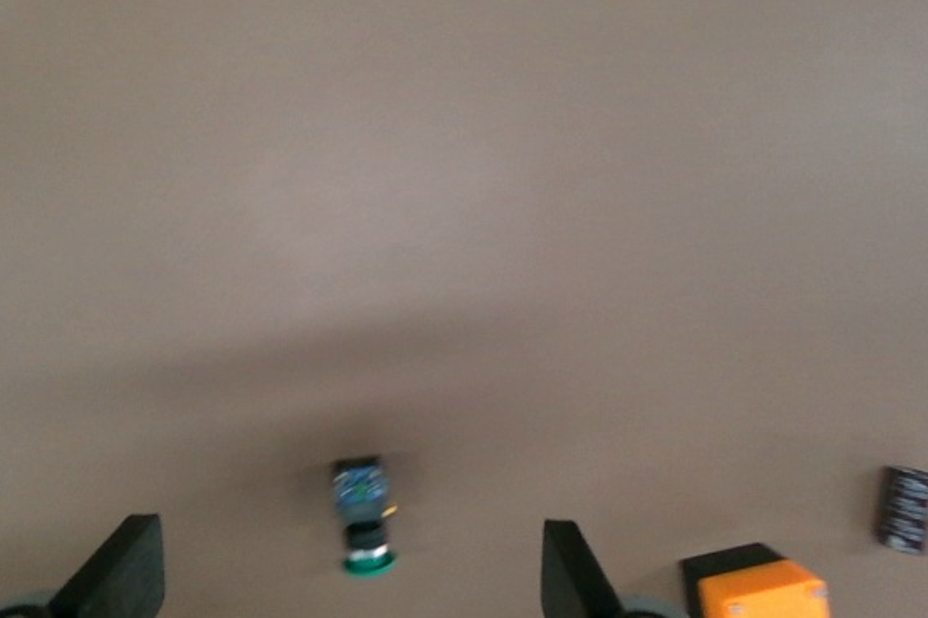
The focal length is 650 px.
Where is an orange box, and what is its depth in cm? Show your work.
Position in the image: (766, 598)
Edges: (688, 611), (828, 592)
Apparent span = sqrt((828 - 688)^2 + (611 - 592)^2) = 141 px
Actual span: about 9.7 cm
Distance = focal length * actual span / apparent span = 650 * 9.7 / 141 = 44.7 cm
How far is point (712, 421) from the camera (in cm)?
50.1
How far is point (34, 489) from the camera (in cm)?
46.2
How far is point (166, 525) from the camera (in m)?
0.471
